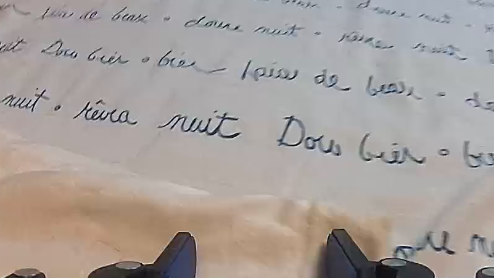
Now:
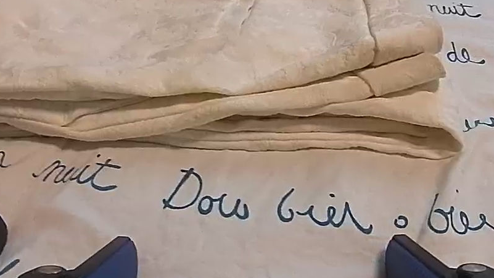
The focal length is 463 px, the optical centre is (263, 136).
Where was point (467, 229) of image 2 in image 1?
out of view
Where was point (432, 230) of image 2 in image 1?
out of view
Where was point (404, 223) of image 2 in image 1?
out of view
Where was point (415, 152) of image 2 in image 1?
out of view
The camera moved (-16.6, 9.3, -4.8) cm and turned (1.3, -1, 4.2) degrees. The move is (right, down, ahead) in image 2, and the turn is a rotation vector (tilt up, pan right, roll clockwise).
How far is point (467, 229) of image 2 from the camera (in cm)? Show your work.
Match in image 1: out of view, so can't triangulate
Depth by eye ≈ 15.9 cm
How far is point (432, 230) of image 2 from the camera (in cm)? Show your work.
Match in image 1: out of view, so can't triangulate
Depth by eye ≈ 16.2 cm
